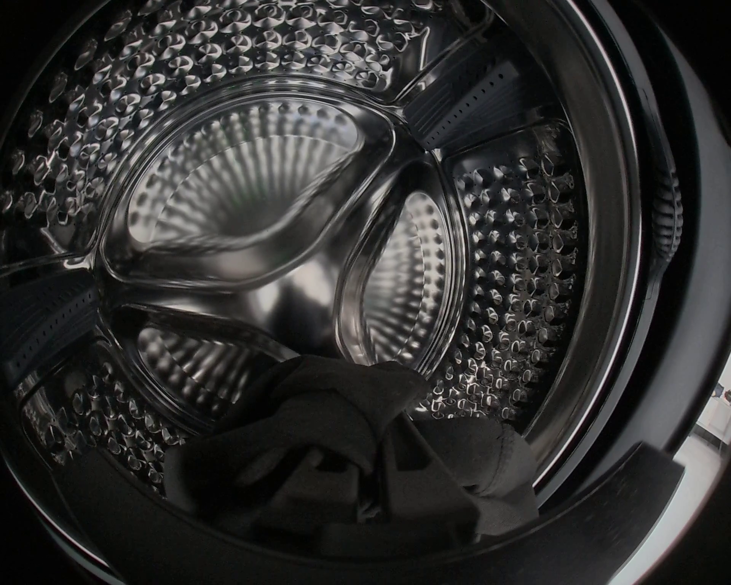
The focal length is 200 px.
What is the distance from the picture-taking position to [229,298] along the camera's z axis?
0.161 m

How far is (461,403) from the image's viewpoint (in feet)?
0.827

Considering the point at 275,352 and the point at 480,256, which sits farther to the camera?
the point at 480,256

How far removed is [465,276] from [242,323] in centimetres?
30.8

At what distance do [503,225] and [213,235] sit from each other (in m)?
0.323

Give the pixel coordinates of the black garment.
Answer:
(342, 457)

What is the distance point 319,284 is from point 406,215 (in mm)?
151

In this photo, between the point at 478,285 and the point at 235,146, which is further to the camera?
the point at 478,285

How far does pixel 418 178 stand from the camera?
0.236 metres

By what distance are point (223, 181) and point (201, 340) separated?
175mm

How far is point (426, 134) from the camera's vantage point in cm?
16.8

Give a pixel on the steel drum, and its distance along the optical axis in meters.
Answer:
[251,189], 0.174 meters

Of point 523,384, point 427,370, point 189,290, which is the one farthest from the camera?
point 427,370

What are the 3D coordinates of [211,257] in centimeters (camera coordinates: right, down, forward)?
(-14.4, -3.3, 15.6)

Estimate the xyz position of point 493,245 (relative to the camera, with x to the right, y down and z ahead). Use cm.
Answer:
(17.3, -6.3, 23.4)

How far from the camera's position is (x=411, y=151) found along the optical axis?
0.219 meters

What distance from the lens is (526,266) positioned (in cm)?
19.7

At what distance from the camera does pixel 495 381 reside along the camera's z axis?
0.223 metres

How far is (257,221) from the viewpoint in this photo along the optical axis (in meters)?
0.168
